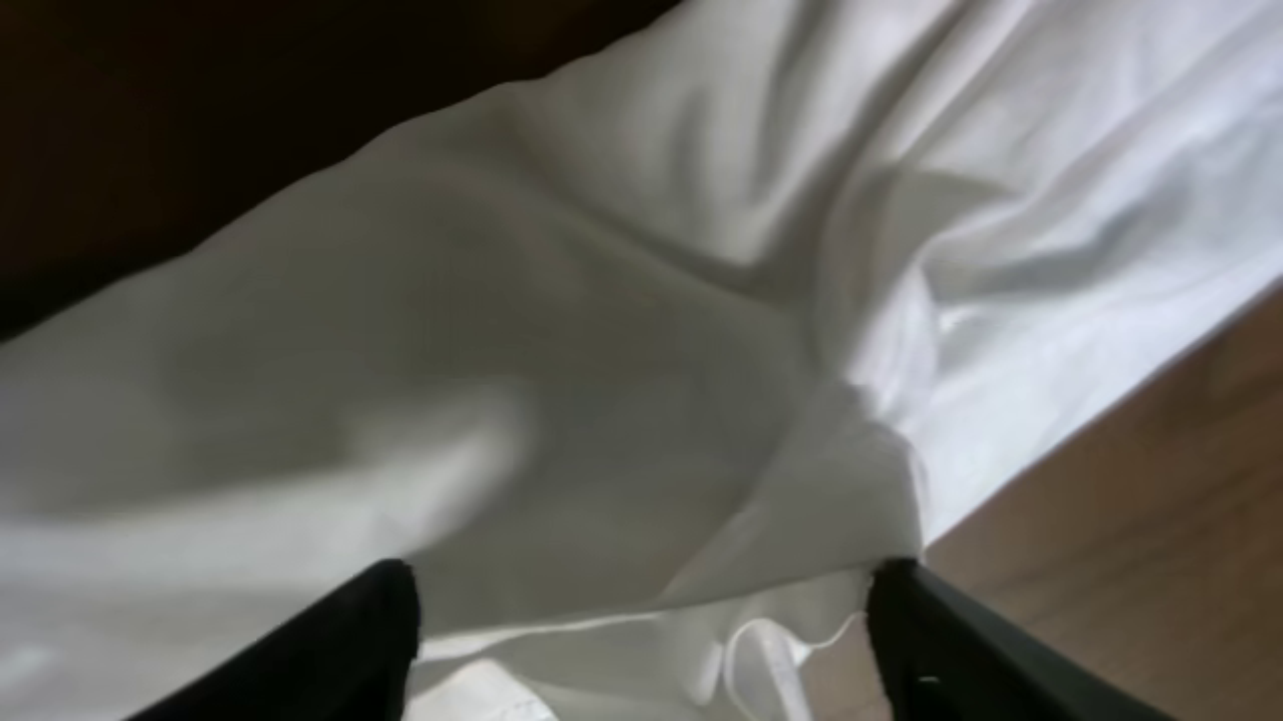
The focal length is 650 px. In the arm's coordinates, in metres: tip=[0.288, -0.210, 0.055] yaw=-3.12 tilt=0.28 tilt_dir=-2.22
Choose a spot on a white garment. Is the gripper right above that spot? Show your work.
White garment: pixel (630, 351)
Where the gripper would land: (602, 462)
Gap right in the image ≈ 0.007 m
Gap up in the image ≈ 0.025 m
Image right, in the arm's axes = (cos(yaw), sin(yaw)) = (cos(-3.12), sin(-3.12)) = (-1.000, -0.022)
Image up, in the arm's axes = (-sin(yaw), cos(yaw)) = (0.022, -1.000)
Move = gap right × image right + gap up × image up = 0.007 × (-1.000, -0.022) + 0.025 × (0.022, -1.000) = (-0.006, -0.025) m
Goal = tip + move = (0.288, -0.210) + (-0.006, -0.025) = (0.282, -0.235) m
Distance to move = √((-0.006)² + (-0.025)²) = 0.026 m
Lined up (within 0.02 m)? 0.026 ≥ 0.02, so no
